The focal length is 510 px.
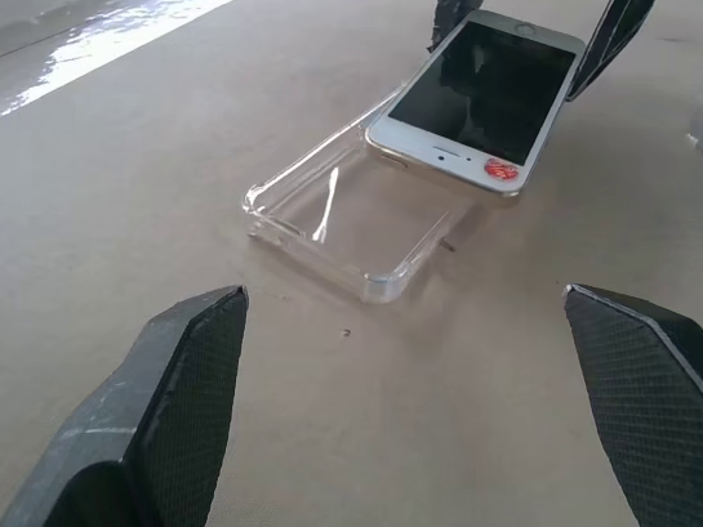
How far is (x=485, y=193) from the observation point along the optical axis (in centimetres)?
16.1

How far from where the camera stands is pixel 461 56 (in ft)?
0.679

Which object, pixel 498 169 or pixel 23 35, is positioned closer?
pixel 498 169

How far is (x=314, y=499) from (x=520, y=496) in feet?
0.155

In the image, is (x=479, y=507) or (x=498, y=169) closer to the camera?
(x=479, y=507)

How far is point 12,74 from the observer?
21.6 cm

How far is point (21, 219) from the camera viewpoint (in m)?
0.160

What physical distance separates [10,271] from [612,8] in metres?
0.232

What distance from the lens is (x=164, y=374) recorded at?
6.6 cm

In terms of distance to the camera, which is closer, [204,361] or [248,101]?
[204,361]

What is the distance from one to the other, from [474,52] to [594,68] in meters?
0.049

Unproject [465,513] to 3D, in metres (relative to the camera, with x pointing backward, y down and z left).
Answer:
(-0.111, 0.056, -0.025)

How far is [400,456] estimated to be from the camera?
12.0cm

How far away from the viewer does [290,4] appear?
294 millimetres

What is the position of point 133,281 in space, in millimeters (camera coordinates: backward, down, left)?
(-148, 5, 63)

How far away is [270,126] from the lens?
20.9 centimetres

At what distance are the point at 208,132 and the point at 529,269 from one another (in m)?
0.132
